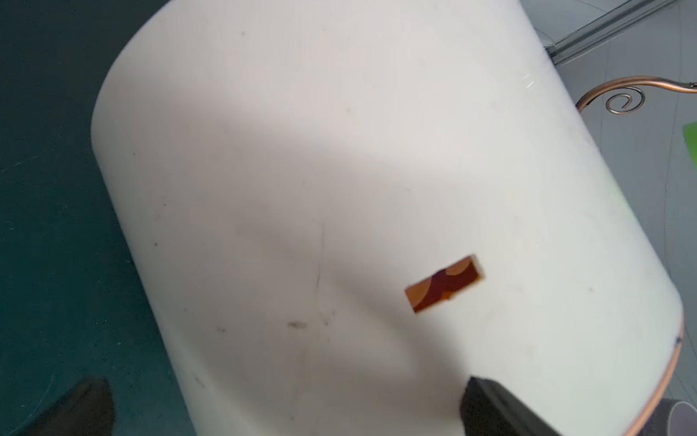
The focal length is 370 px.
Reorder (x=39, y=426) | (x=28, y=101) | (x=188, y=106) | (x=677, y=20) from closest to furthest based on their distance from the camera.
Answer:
1. (x=39, y=426)
2. (x=188, y=106)
3. (x=28, y=101)
4. (x=677, y=20)

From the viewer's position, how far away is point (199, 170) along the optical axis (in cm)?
10.5

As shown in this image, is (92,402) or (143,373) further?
(143,373)

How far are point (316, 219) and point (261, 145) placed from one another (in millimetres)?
25

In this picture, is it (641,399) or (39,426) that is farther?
(641,399)

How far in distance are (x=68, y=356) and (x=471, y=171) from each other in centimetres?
27.3

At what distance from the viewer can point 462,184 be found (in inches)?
4.40

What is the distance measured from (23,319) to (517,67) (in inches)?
12.01

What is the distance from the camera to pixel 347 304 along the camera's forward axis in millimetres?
105

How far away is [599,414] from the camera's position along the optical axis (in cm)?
11.6

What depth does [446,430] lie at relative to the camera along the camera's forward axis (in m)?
0.107

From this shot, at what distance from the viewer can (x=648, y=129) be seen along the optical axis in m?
0.656

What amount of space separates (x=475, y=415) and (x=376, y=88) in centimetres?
8.5

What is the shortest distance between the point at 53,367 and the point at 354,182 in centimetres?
25.4

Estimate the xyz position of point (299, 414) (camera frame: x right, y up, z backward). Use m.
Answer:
(-0.015, -0.052, -0.108)

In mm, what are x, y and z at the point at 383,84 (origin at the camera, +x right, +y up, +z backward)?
(9, 36, -107)

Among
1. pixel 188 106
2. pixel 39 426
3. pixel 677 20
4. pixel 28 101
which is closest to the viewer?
pixel 39 426

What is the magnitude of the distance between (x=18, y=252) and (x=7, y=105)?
103mm

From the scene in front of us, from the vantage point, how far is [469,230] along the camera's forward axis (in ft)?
0.364

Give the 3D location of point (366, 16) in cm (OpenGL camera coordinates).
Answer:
(0.5, 5.5, -10.7)

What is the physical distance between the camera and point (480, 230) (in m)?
0.112

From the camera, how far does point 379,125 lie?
106 millimetres

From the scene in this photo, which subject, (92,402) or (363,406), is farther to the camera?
(363,406)
